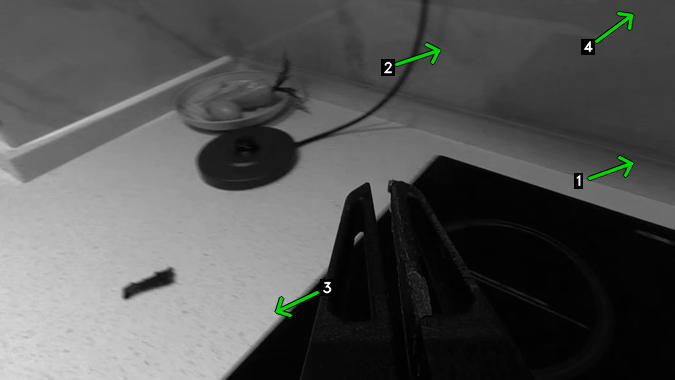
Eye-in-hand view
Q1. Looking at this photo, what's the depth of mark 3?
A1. Roughly 39.7 cm from the viewpoint.

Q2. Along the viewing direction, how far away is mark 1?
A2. About 48.4 cm from the camera.

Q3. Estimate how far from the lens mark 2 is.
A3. It's 57.3 cm away.

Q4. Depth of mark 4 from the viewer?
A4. Somewhere near 41.9 cm.

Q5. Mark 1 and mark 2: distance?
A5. approx 28.6 cm

